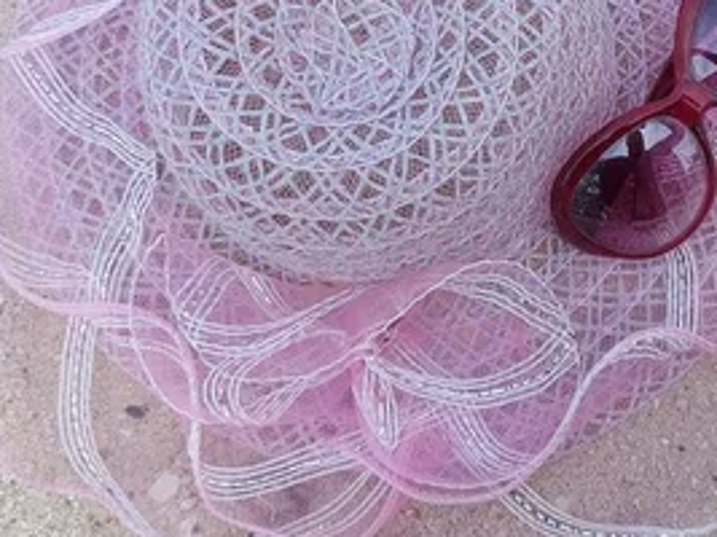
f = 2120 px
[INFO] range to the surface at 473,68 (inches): 31.5
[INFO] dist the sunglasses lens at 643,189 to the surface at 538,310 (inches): 2.7
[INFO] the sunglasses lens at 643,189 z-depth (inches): 33.6
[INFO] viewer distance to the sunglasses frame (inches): 32.2
